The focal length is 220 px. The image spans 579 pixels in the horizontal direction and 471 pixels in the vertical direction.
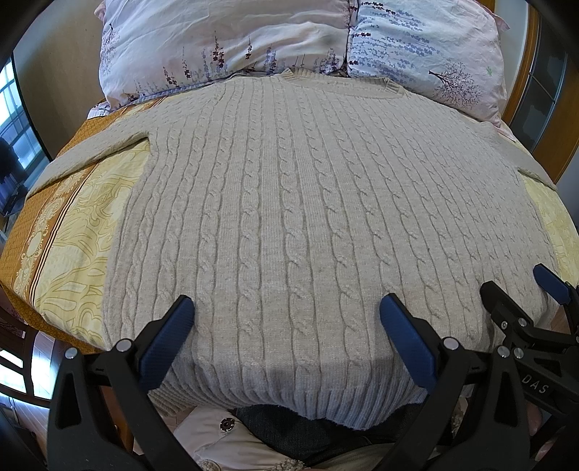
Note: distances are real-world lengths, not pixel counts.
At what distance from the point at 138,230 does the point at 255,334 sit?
0.116 meters

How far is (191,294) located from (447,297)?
0.505 feet

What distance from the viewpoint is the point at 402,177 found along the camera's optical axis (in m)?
0.171

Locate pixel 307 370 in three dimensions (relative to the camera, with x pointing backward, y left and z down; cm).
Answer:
(-9.3, -0.9, 6.4)

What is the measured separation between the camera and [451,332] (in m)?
0.096

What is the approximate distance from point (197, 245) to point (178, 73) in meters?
0.382

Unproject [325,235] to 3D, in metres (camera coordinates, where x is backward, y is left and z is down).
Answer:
(-0.136, -0.023, -0.001)

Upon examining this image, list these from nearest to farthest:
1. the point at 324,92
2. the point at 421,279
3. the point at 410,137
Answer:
the point at 421,279
the point at 410,137
the point at 324,92

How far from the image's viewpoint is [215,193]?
157 mm

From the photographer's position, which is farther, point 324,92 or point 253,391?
point 324,92

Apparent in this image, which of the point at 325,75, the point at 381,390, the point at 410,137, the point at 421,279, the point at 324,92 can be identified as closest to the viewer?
the point at 381,390

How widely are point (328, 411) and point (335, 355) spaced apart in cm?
3.9

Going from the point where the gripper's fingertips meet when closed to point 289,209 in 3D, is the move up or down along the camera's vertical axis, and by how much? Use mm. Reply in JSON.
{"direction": "up", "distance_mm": 53}

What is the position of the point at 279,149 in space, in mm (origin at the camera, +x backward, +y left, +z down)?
(-189, 8, -78)

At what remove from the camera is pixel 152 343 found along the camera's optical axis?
67 millimetres

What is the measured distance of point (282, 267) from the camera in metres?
0.124

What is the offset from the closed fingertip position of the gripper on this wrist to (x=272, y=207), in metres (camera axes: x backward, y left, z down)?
(-0.018, 0.010, -0.054)

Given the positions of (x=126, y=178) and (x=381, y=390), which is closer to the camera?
(x=381, y=390)

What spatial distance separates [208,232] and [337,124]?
0.183 m

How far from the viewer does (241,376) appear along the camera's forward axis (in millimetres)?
92

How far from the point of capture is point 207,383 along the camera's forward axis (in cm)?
9.3

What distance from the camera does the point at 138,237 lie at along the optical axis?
136 mm

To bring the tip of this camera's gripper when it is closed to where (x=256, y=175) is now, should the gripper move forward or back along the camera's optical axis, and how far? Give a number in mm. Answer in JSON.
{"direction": "forward", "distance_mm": 37}

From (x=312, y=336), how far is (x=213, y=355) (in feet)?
0.166

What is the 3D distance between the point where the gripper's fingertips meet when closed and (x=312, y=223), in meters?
0.047

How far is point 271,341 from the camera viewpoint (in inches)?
3.96

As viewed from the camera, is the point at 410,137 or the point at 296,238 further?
the point at 410,137
